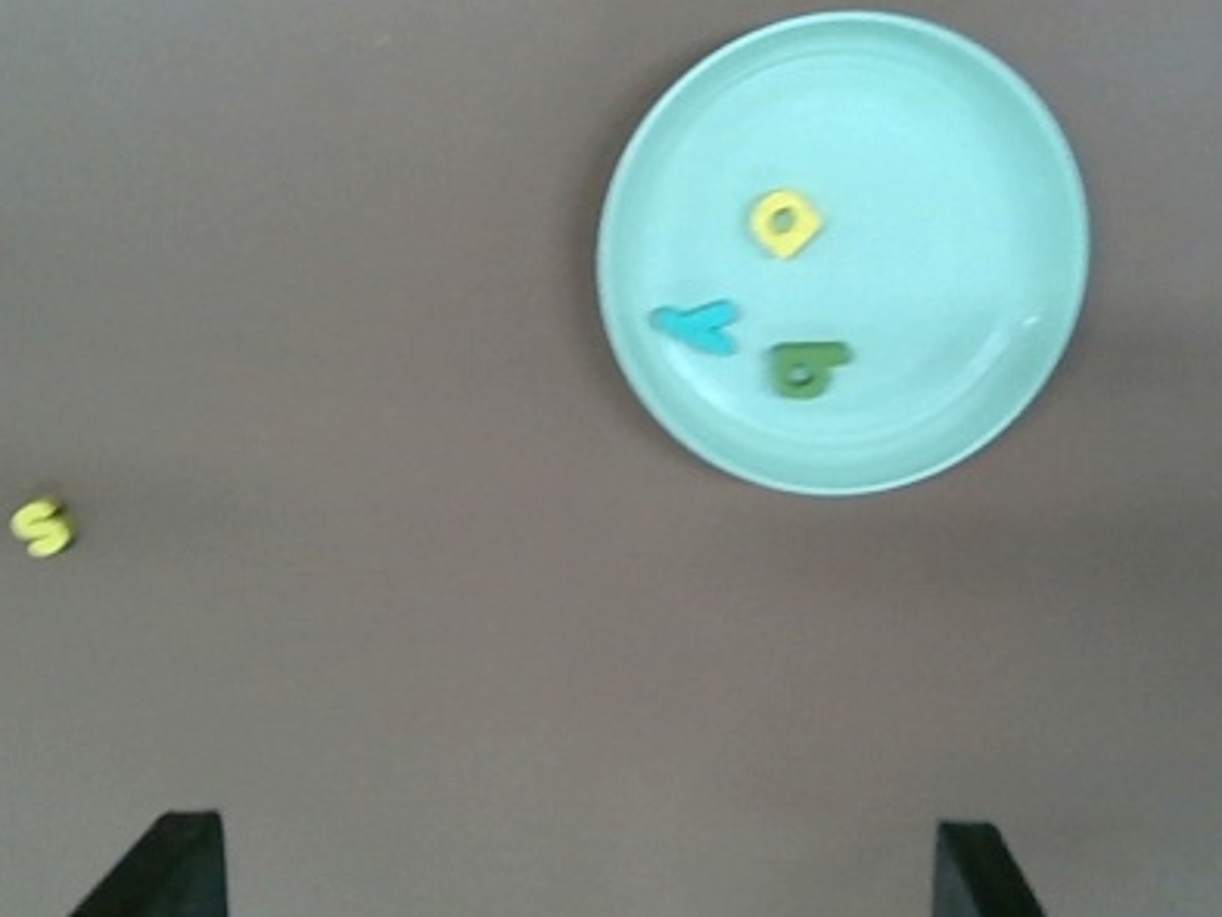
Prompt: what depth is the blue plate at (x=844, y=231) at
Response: Approx. 19.9 inches

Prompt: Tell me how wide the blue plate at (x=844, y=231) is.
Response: Approx. 7.8 inches

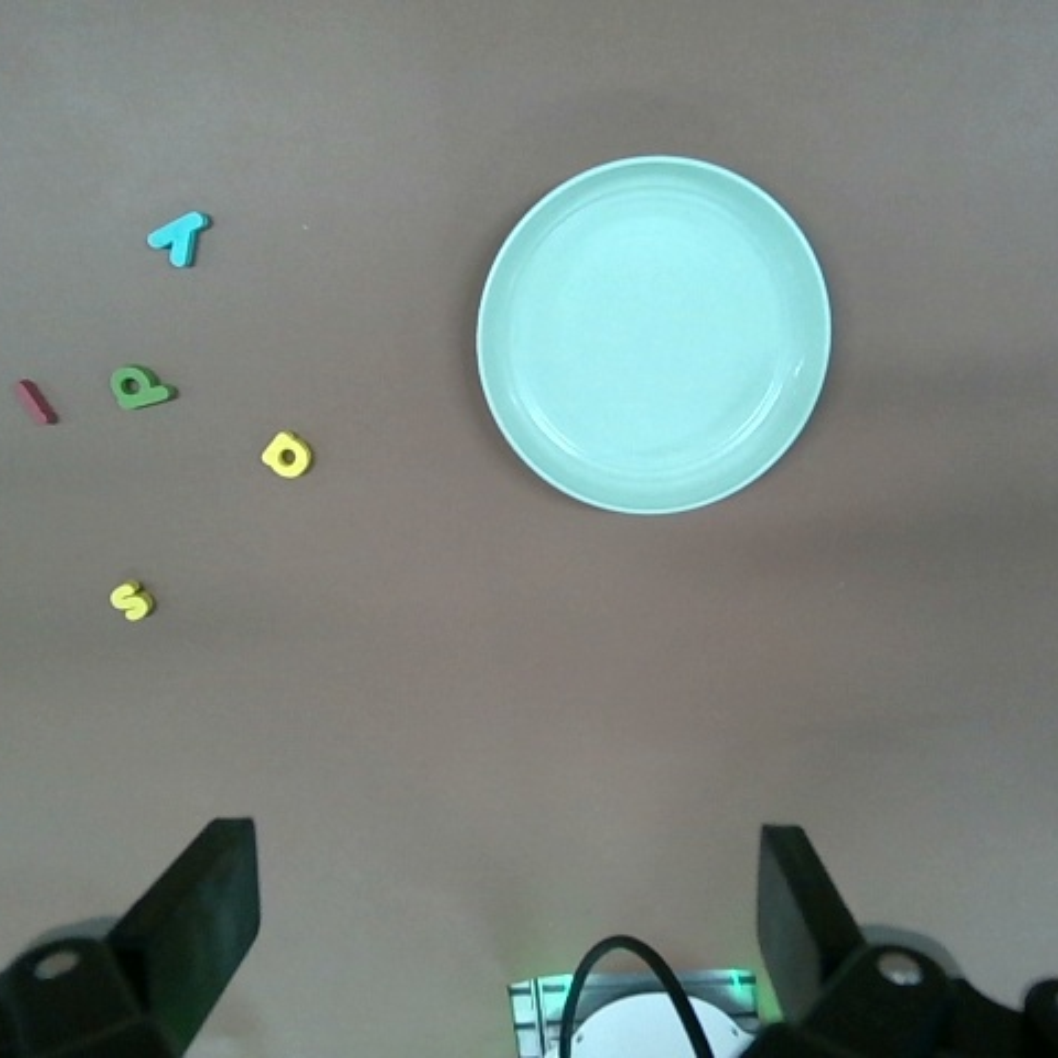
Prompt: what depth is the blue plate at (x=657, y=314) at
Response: Approx. 19.4 inches

